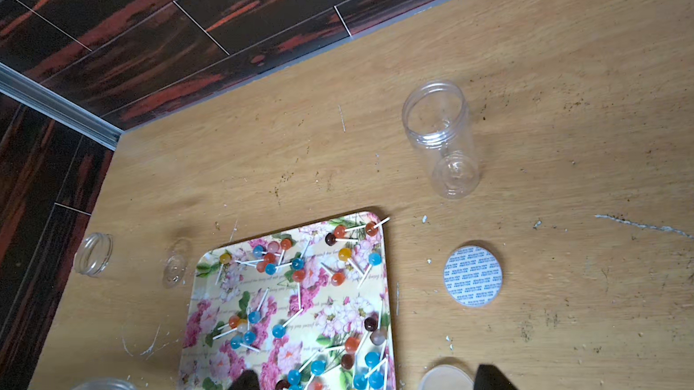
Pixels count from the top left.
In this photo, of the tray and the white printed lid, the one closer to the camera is the white printed lid.
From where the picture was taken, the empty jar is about 0.231 m away.
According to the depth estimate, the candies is 0.315 m from the camera.
